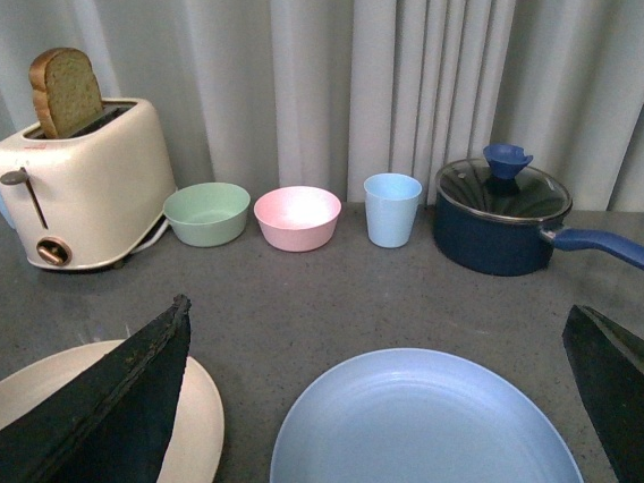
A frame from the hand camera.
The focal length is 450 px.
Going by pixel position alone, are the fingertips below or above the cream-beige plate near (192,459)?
Above
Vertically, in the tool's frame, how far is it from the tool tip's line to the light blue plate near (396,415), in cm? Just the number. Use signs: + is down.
26.6
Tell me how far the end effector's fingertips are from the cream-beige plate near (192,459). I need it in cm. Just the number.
30.4
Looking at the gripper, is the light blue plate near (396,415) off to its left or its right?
right
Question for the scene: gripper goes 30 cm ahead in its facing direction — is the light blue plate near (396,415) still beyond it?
No
